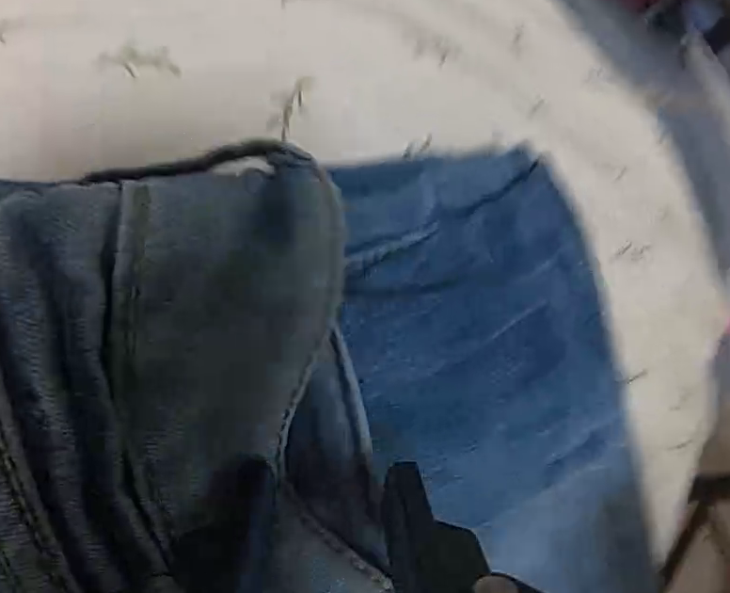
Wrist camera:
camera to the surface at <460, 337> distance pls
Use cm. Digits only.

15.8

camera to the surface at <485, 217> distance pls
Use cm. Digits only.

17.8

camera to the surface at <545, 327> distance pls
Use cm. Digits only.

17.4

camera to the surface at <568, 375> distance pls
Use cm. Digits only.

17.4

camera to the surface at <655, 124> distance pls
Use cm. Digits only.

29.0

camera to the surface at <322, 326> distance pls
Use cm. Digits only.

12.3

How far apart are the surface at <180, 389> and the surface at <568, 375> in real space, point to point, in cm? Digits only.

12.1

